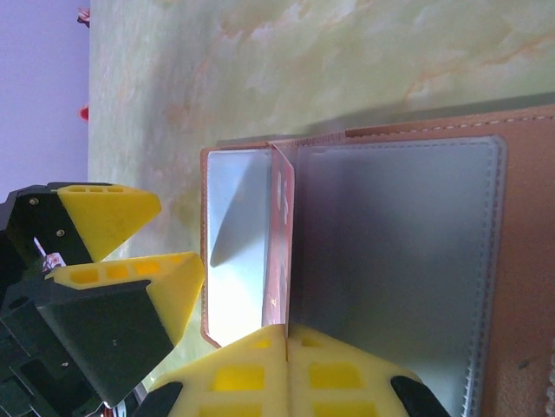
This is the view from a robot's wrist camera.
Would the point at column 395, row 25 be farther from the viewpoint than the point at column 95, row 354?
no
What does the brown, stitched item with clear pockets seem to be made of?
Leather or imitation leather, with clear plastic.
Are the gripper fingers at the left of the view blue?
No, they're yellow.
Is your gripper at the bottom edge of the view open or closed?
It looks closed.
